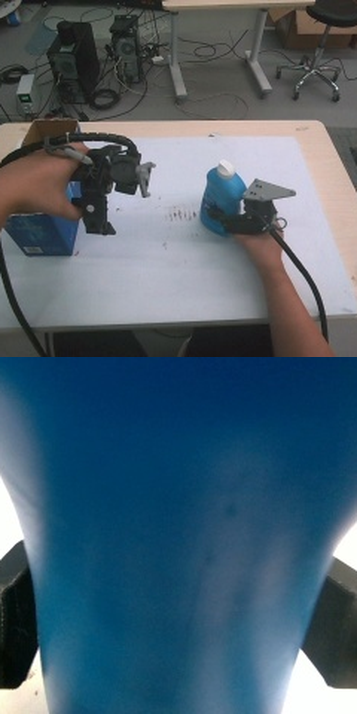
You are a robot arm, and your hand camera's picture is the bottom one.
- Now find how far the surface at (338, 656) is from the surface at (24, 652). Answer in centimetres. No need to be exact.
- around 7cm
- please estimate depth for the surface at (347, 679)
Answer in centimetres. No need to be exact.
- around 8cm
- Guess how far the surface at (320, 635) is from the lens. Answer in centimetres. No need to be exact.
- around 8cm
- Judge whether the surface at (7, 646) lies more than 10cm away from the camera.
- nope
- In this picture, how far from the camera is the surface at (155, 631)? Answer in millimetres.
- around 55mm
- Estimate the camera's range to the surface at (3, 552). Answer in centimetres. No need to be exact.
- around 20cm
